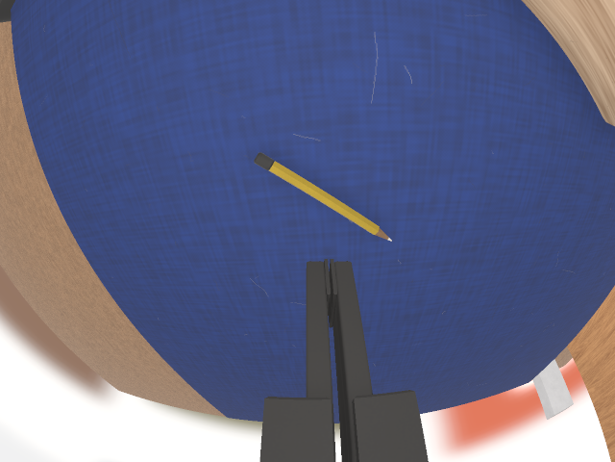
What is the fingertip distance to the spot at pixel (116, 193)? approximately 17.3 centimeters
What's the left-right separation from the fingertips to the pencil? left by 0.2 centimeters
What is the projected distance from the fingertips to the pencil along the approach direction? approximately 5.8 centimeters
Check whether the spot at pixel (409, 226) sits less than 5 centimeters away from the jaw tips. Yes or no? no
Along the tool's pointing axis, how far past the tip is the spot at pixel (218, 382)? approximately 6.3 centimeters
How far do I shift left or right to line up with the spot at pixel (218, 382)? left by 14.9 centimeters
